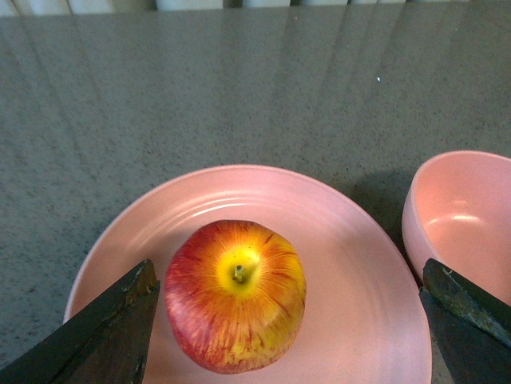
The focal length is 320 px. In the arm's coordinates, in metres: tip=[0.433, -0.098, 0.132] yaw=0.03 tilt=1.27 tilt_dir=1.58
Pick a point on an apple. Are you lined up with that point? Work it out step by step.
Apple: at (236, 296)
Where the gripper would land if it went straight down: (266, 313)
Gap right in the image ~ -0.013 m
Gap up in the image ~ 0.006 m
Image right, in the arm's axes = (cos(yaw), sin(yaw)) = (cos(0.03), sin(0.03)) = (1.000, 0.030)
Image up, in the arm's axes = (-sin(yaw), cos(yaw)) = (-0.030, 1.000)
Move = gap right * image right + gap up * image up = -0.013 * (1.000, 0.030) + 0.006 * (-0.030, 1.000) = (-0.013, 0.006) m
Goal = tip + move = (0.433, -0.098) + (-0.013, 0.006) = (0.420, -0.092) m
Distance to move = sqrt((-0.013)**2 + 0.006**2) = 0.014 m
Lined up (within 0.02 m)? 0.014 < 0.02, so yes
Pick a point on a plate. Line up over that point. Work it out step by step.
Plate: at (351, 281)
Where the gripper would land if it went straight down: (266, 313)
Gap right in the image ~ 0.065 m
Gap up in the image ~ 0.048 m
Image right, in the arm's axes = (cos(yaw), sin(yaw)) = (cos(0.03), sin(0.03)) = (1.000, 0.030)
Image up, in the arm's axes = (-sin(yaw), cos(yaw)) = (-0.030, 1.000)
Move = gap right * image right + gap up * image up = 0.065 * (1.000, 0.030) + 0.048 * (-0.030, 1.000) = (0.064, 0.050) m
Goal = tip + move = (0.433, -0.098) + (0.064, 0.050) = (0.497, -0.048) m
Distance to move = sqrt(0.064**2 + 0.050**2) = 0.081 m
Already lined up (within 0.02 m)? 0.081 >= 0.02, so no
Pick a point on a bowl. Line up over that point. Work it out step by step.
Bowl: at (460, 224)
Where the gripper would land if it went straight down: (266, 313)
Gap right in the image ~ 0.168 m
Gap up in the image ~ 0.104 m
Image right, in the arm's axes = (cos(yaw), sin(yaw)) = (cos(0.03), sin(0.03)) = (1.000, 0.030)
Image up, in the arm's axes = (-sin(yaw), cos(yaw)) = (-0.030, 1.000)
Move = gap right * image right + gap up * image up = 0.168 * (1.000, 0.030) + 0.104 * (-0.030, 1.000) = (0.165, 0.109) m
Goal = tip + move = (0.433, -0.098) + (0.165, 0.109) = (0.598, 0.011) m
Distance to move = sqrt(0.165**2 + 0.109**2) = 0.198 m
Already lined up (within 0.02 m)? 0.198 >= 0.02, so no
